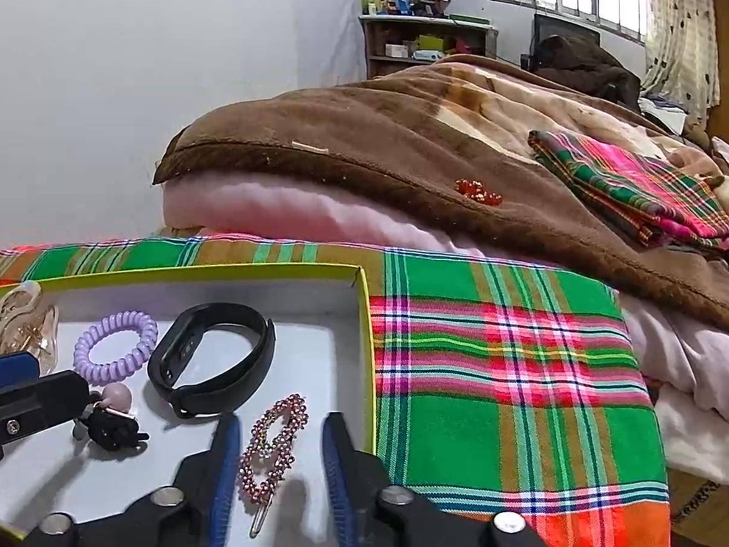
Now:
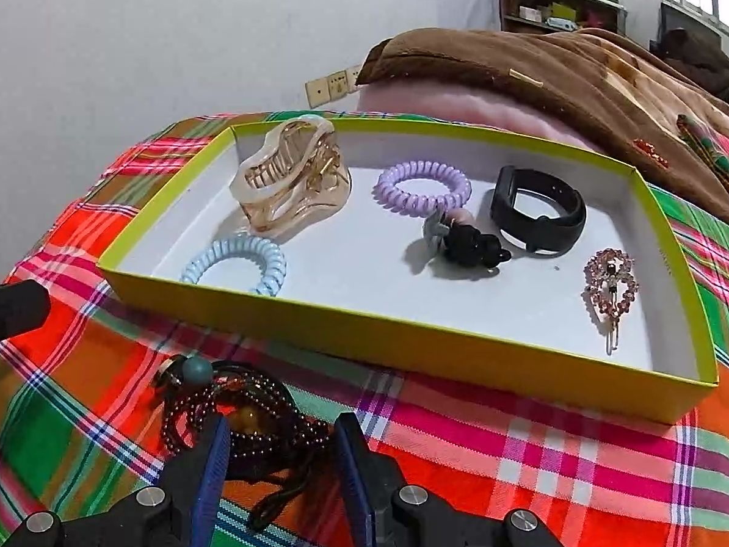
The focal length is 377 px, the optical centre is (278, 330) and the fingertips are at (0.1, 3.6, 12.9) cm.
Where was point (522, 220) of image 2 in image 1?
[168, 391]
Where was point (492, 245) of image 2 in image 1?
[122, 431]
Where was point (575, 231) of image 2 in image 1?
[244, 384]
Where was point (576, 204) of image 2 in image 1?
[260, 340]
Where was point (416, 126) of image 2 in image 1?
[112, 278]
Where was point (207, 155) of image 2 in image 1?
out of view
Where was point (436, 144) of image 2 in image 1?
[134, 290]
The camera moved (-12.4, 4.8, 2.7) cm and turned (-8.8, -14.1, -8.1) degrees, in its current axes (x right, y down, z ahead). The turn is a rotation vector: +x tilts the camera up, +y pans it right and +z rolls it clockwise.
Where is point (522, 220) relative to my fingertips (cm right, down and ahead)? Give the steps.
Same point in image 1: (168, 391)
Lens distortion: too large to triangulate
Depth by eye ≈ 14.3 cm
Right of the camera ≈ 11.4 cm
Down from the camera ≈ -5.2 cm
From the fingertips = (right, down, depth) - fingertips = (11.4, -5.2, 14.3) - (0.1, 3.6, 12.9) = (11.3, -8.8, 1.4) cm
Would the fingertips close on that exact spot? no
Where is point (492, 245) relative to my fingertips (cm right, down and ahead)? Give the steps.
Same point in image 1: (122, 431)
Lens distortion: too large to triangulate
Depth by eye ≈ 13.9 cm
Right of the camera ≈ 9.1 cm
Down from the camera ≈ -3.7 cm
From the fingertips = (right, down, depth) - fingertips = (9.1, -3.7, 13.9) - (0.1, 3.6, 12.9) = (9.0, -7.3, 1.0) cm
Would the fingertips close on that exact spot? no
